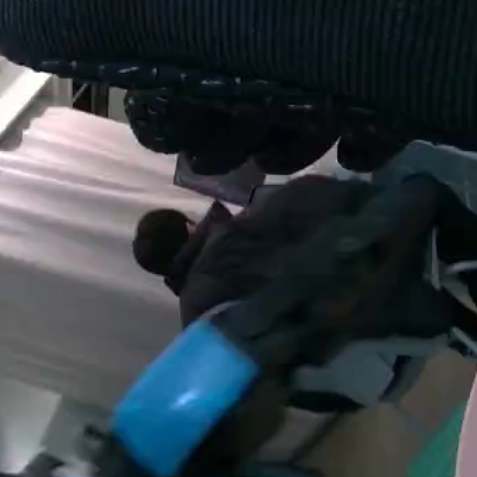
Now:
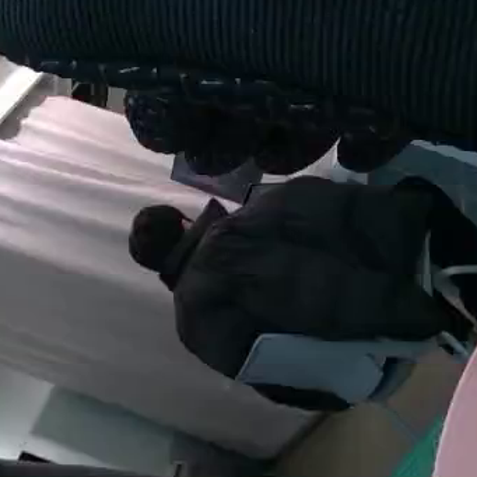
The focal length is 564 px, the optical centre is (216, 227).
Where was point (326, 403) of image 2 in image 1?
[338, 405]
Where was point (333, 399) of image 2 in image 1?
[344, 400]
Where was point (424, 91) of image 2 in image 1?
on the gripper
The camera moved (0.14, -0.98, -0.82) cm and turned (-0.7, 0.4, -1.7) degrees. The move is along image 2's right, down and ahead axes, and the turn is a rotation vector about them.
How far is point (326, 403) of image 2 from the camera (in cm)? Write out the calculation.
In image 1: (338, 405)
Lens distortion: small
Corrected for the turn = (338, 405) rotated by (0.7, -0.4, 1.7) degrees = (328, 401)
Disparity in x = 328 - 326 = 2 px, too small to triangulate
Depth by eye ≈ 130.4 cm
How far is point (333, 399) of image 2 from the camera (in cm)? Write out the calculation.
In image 1: (344, 400)
Lens distortion: small
Corrected for the turn = (344, 400) rotated by (0.7, -0.4, 1.7) degrees = (334, 396)
Disparity in y = 396 - 399 = -3 px, too small to triangulate
Depth by eye ≈ 128.5 cm
